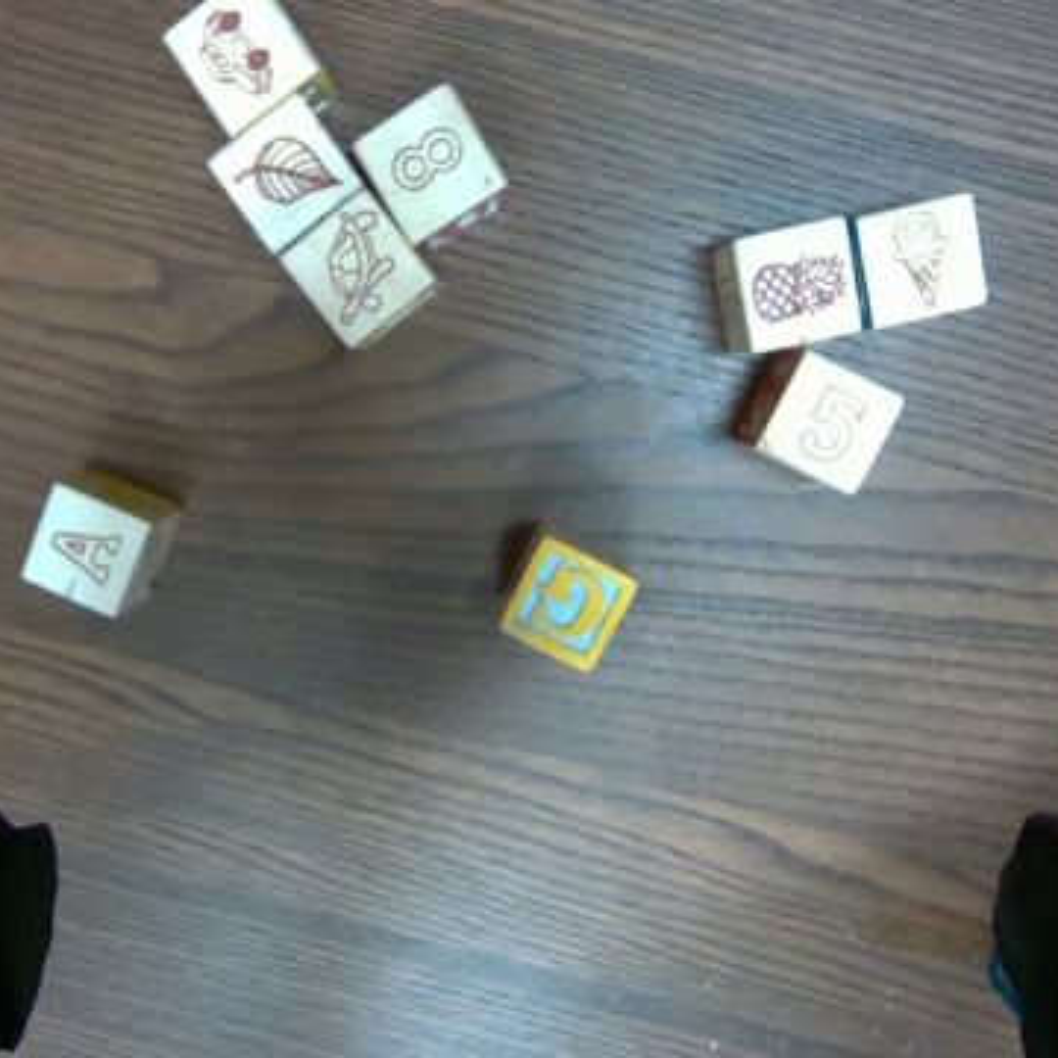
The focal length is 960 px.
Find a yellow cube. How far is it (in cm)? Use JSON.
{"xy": [574, 592], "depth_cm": 26.5}
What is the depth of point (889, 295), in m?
0.25
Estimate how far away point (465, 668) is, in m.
0.30
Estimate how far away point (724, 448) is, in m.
0.29
